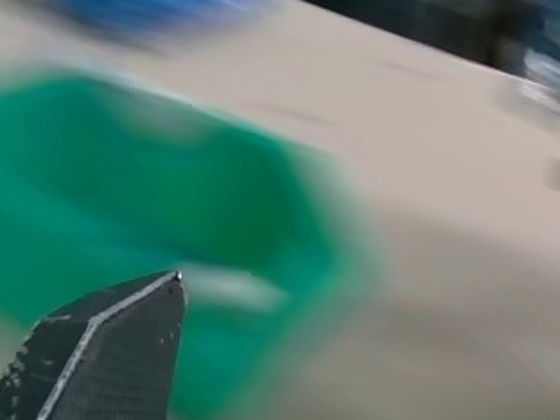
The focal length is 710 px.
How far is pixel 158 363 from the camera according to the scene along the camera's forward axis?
0.298 ft

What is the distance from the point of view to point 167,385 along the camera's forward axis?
9.4 centimetres

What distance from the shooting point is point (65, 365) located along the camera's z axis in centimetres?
6.8

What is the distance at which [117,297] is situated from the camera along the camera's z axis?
0.086 metres

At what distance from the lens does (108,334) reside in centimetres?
7.6
